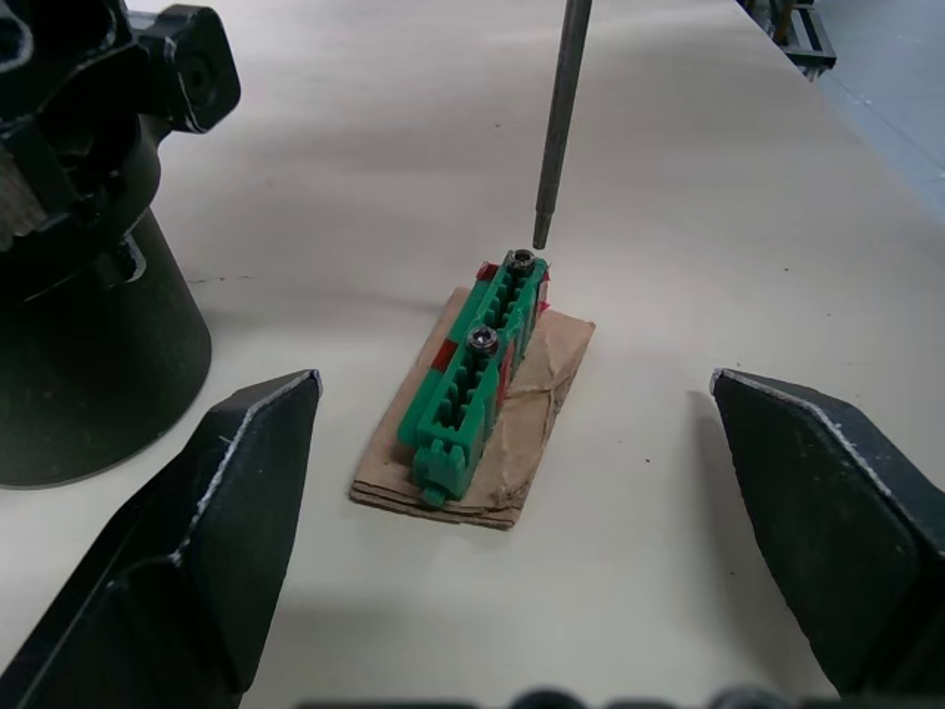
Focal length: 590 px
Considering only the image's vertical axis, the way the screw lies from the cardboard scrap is up.
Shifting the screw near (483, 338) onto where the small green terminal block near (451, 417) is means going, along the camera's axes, 5mm to the left, 13mm down and 5mm back.
